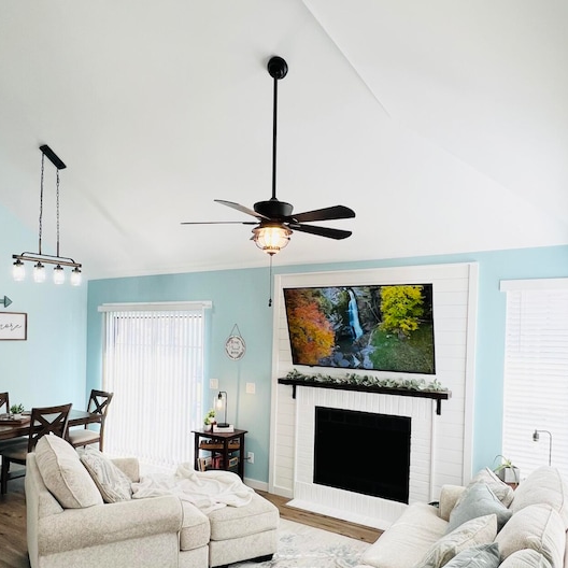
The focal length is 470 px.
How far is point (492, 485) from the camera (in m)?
3.209
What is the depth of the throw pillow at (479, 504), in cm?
286.1
